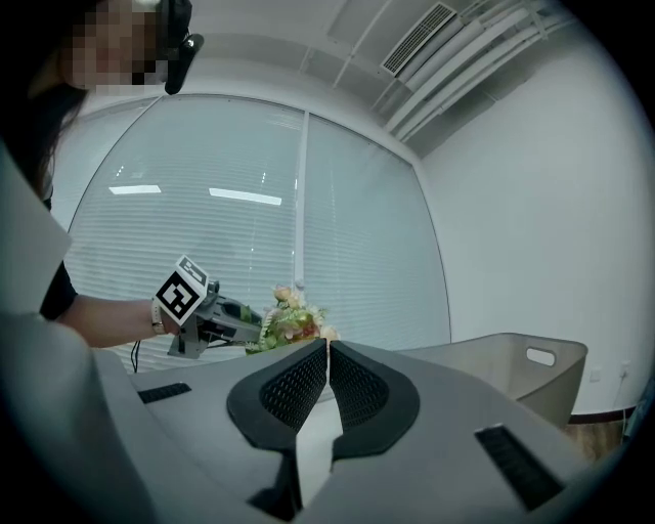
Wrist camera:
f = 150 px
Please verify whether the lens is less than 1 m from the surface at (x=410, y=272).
yes
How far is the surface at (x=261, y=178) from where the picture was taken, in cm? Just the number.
57.9
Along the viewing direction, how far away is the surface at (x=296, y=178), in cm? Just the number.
65.2
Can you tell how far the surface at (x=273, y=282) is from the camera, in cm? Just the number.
50.6
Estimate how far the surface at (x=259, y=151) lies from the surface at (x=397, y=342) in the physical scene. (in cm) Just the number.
113.1
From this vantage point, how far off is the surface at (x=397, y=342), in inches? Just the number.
26.6
